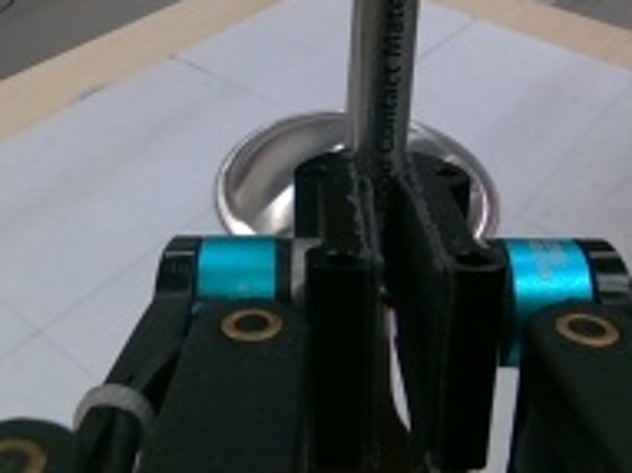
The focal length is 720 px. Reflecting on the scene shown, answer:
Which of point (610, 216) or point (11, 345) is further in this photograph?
point (610, 216)

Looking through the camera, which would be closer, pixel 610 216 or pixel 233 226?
pixel 233 226

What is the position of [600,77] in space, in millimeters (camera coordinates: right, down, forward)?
(195, -109, 487)

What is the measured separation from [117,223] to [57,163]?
2.52 inches

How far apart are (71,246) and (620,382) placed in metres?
0.317

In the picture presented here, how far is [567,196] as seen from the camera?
0.389 metres

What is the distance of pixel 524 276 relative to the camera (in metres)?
0.078

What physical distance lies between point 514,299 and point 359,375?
1.9 centimetres

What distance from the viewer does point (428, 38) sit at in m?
0.516

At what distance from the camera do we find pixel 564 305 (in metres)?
0.074

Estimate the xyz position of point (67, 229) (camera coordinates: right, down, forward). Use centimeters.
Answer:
(-12.2, -0.4, 35.2)

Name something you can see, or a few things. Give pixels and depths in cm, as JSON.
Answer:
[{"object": "bowl", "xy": [263, 186], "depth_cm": 37.8}]

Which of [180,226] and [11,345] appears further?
[180,226]

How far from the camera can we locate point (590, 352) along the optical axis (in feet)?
0.218

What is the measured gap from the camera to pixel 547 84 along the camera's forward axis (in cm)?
47.6

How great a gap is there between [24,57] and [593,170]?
1.633 m

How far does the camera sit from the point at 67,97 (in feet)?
1.538

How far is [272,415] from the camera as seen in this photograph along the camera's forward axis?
57 mm
